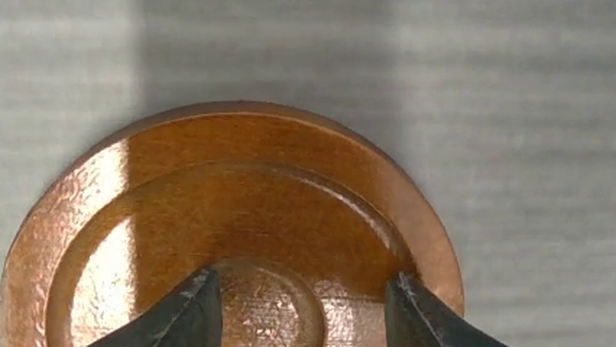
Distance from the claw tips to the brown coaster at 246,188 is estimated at 3 cm.
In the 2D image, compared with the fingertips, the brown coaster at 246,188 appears higher.
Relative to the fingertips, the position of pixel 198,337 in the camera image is lower.
